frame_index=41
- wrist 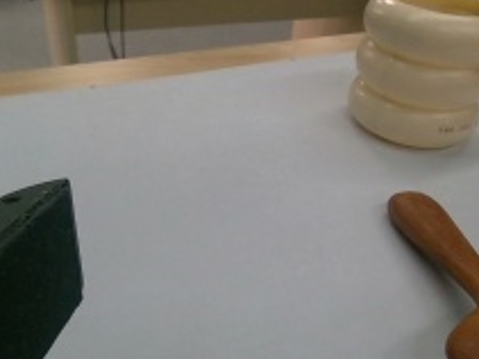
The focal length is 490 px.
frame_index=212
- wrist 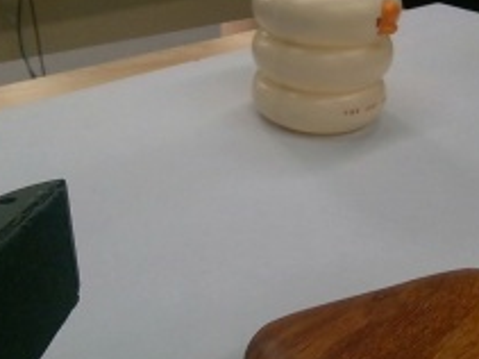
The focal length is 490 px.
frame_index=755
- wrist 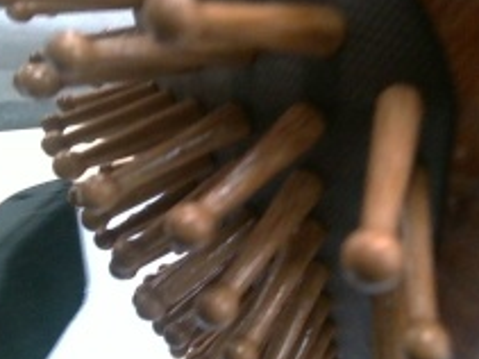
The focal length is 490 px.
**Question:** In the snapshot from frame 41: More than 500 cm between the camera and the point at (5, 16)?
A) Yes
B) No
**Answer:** B) No

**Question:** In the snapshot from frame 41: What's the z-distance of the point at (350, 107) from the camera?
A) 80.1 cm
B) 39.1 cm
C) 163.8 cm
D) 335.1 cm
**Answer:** B) 39.1 cm

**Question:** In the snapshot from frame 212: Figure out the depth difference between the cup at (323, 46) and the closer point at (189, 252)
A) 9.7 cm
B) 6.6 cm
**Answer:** B) 6.6 cm

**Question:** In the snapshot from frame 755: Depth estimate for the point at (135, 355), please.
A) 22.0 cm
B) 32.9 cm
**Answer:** A) 22.0 cm

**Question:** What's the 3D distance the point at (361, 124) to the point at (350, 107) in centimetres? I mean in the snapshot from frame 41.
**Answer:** 1.8 cm

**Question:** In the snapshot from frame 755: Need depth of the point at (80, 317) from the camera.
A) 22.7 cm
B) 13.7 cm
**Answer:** A) 22.7 cm

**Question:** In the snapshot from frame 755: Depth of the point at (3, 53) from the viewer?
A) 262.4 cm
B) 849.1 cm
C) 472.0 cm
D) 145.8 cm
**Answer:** D) 145.8 cm

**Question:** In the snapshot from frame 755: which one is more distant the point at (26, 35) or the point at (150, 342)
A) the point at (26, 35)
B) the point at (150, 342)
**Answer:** A) the point at (26, 35)

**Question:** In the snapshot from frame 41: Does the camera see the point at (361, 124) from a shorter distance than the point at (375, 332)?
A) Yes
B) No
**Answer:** B) No

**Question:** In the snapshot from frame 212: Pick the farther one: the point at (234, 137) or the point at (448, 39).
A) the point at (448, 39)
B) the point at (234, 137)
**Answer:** A) the point at (448, 39)

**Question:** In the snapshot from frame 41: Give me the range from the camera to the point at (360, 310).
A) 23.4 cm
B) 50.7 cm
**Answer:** A) 23.4 cm

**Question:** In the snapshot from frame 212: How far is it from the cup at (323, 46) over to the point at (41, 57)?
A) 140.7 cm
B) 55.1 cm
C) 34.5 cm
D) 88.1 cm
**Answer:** A) 140.7 cm

